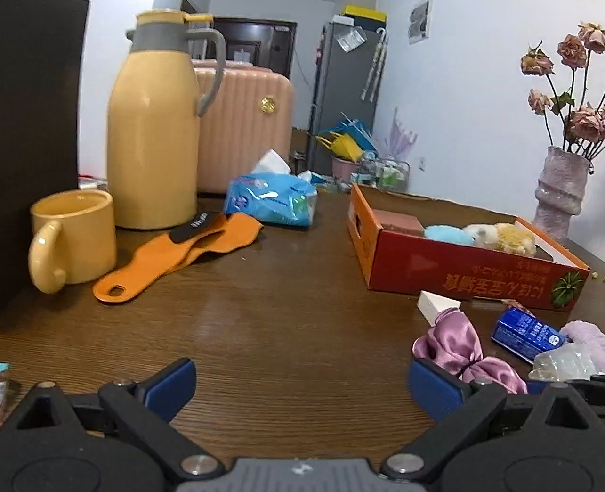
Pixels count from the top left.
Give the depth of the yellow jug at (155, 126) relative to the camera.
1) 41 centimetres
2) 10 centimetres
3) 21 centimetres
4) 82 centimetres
1
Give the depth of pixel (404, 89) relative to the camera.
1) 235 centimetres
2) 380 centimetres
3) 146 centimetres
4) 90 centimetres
1
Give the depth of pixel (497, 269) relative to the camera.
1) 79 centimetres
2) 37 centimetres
2
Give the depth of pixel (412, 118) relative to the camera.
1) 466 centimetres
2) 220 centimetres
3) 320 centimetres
2
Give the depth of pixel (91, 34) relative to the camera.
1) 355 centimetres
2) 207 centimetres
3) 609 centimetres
2
